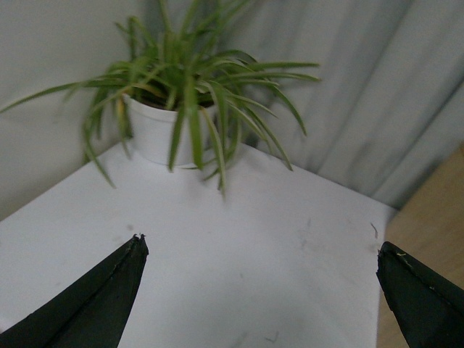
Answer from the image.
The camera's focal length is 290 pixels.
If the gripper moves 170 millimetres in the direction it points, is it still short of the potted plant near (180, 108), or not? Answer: Yes
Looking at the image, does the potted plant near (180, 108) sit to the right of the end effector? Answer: No
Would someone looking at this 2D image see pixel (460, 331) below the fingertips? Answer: Yes
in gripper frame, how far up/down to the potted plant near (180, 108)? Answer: Down: 49 millimetres
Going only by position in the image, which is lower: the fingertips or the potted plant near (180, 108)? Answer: The fingertips
